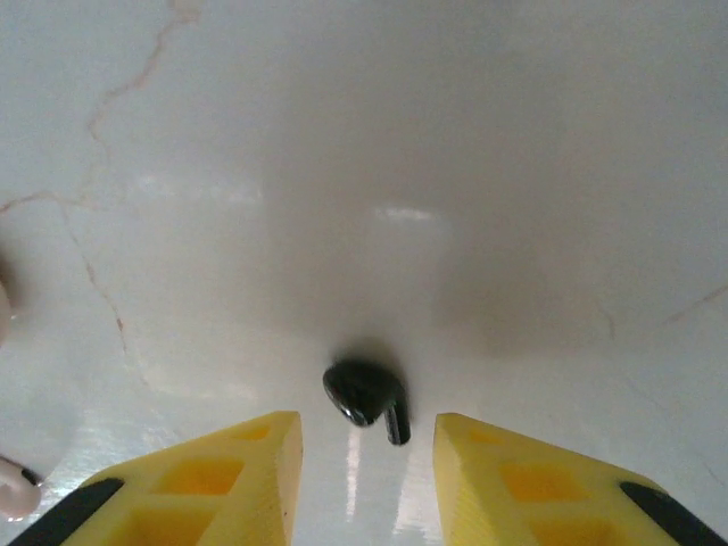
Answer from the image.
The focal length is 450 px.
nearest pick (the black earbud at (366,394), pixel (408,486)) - The black earbud at (366,394).
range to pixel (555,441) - 5 in.
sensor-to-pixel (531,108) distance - 3 in.
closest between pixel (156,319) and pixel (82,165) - Pixel (82,165).
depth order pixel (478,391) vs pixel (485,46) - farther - Pixel (478,391).
